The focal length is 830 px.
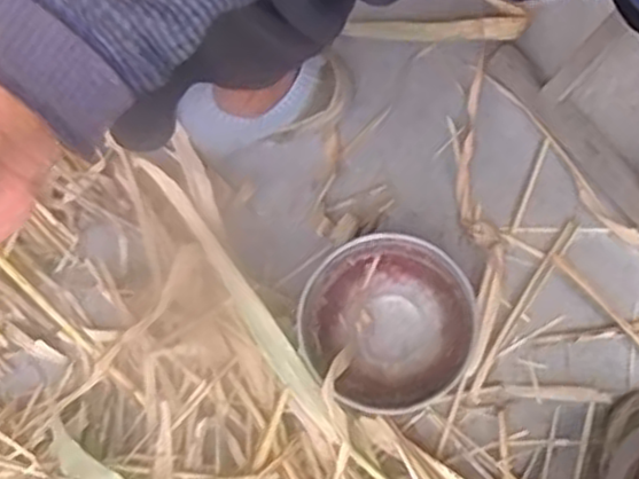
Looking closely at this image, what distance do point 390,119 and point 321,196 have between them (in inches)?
4.48

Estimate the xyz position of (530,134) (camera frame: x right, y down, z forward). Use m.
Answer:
(0.217, -0.108, 0.842)

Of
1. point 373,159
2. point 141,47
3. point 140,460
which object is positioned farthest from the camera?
point 373,159

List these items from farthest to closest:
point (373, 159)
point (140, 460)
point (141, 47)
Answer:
point (373, 159) > point (140, 460) > point (141, 47)

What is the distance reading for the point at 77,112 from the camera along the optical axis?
311 millimetres

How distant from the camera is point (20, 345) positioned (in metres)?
0.830

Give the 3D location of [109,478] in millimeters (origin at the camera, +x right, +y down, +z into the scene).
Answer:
(-182, 207, 725)

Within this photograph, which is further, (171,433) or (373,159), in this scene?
(373,159)

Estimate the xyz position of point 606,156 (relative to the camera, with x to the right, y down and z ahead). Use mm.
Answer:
(294, -85, 833)

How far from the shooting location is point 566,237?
0.825 meters

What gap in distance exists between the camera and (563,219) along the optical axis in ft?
2.721

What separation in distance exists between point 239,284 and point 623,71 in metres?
0.447

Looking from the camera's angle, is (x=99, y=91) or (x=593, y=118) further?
(x=593, y=118)

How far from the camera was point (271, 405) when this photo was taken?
2.566 ft

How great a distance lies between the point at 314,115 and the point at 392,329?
229mm

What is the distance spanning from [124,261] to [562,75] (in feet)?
1.569

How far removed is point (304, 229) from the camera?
2.800 ft

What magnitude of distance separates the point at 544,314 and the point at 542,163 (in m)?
0.155

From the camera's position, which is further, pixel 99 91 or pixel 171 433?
pixel 171 433

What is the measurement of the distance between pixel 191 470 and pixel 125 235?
23.8cm

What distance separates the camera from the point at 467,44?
87.7 cm

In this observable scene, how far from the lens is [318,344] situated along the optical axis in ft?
2.584

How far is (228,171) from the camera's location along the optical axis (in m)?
0.831
